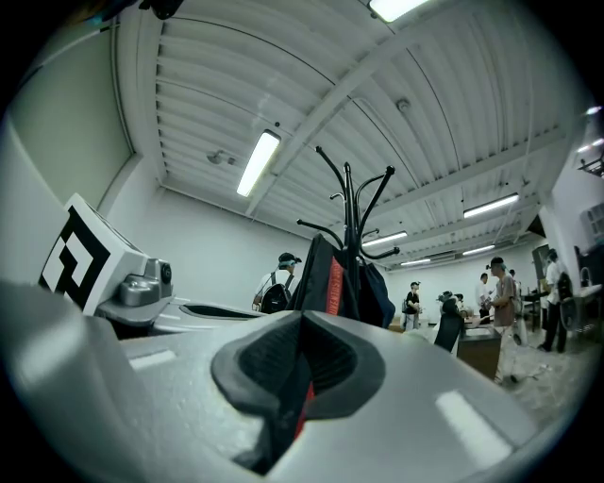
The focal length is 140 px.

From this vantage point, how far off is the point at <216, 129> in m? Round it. 1.4 m
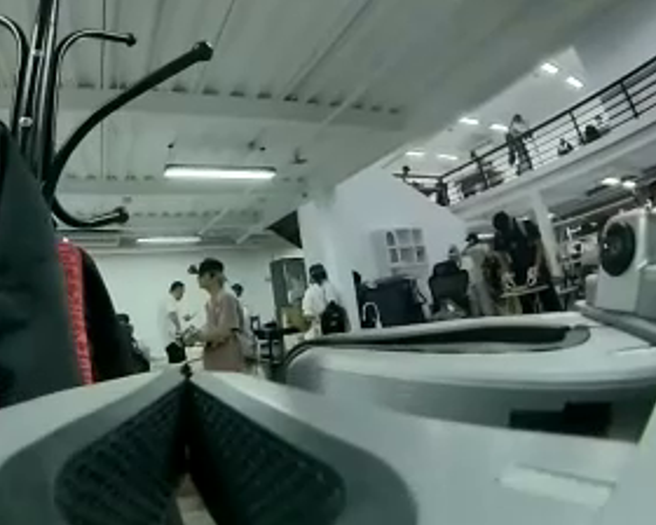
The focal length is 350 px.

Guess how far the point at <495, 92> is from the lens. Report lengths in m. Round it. 3.6 m
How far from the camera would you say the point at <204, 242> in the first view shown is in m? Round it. 2.6 m
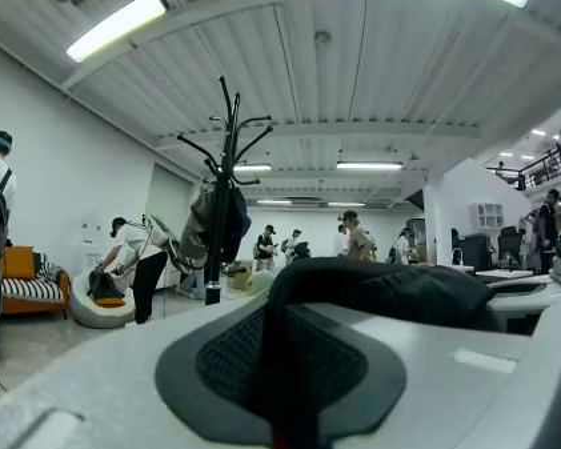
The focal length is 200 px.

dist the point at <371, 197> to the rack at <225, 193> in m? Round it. 4.5 m
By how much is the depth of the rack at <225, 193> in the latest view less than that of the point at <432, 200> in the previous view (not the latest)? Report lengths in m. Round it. 4.4 m
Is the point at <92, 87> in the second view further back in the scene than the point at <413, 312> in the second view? No
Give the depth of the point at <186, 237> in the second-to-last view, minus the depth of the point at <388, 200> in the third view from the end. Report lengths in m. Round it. 1.8 m
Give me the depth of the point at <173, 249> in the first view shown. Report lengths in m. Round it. 2.2 m
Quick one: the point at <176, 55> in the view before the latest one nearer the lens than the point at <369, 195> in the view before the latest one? Yes
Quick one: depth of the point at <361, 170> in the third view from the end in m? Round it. 1.8 m
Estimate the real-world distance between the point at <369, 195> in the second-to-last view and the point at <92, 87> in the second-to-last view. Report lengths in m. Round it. 3.6 m
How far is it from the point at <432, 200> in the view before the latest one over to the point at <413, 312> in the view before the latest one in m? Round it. 1.6 m
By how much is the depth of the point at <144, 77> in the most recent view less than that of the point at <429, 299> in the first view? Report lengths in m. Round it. 1.8 m
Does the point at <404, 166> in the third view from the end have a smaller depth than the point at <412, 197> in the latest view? Yes
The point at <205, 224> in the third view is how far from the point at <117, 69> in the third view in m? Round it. 2.5 m
